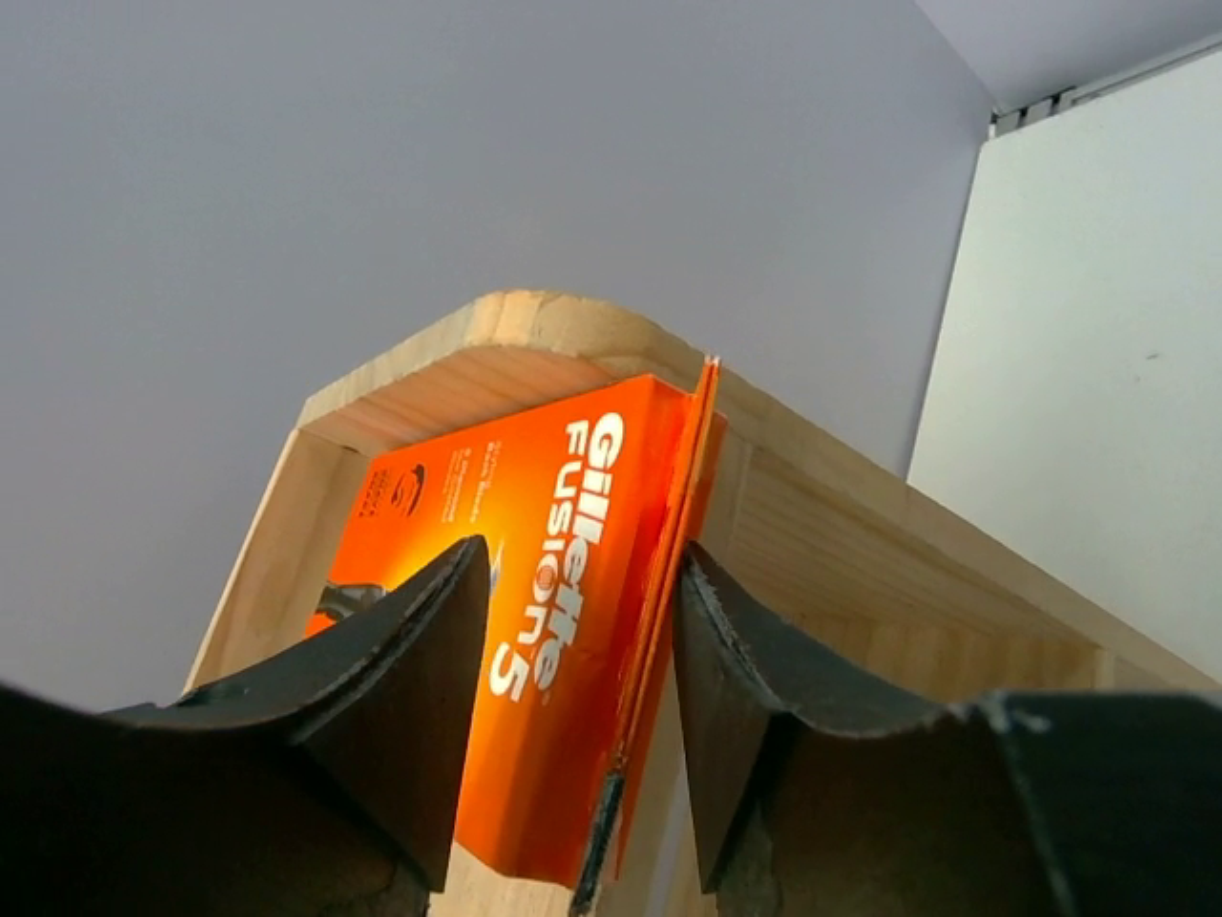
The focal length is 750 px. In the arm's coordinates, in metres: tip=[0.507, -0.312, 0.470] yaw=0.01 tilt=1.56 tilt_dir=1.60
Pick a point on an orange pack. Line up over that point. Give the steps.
Orange pack: at (562, 482)
Going straight down, the gripper lands at: (593, 558)
Error right in the picture ≈ -0.010 m
Error up in the picture ≈ 0.024 m
Picture right, in the arm's axes = (cos(yaw), sin(yaw)) = (cos(0.01), sin(0.01)) = (1.000, 0.010)
Picture up, in the arm's axes = (-sin(yaw), cos(yaw)) = (-0.010, 1.000)
Move = error right × picture right + error up × picture up = -0.010 × (1.000, 0.010) + 0.024 × (-0.010, 1.000) = (-0.010, 0.024) m
New position = tip + move = (0.507, -0.312) + (-0.010, 0.024) = (0.497, -0.288) m
Length of the move = √((-0.010)² + 0.024²) = 0.026 m
Already lined up (within 0.02 m)? 0.026 ≥ 0.02, so no
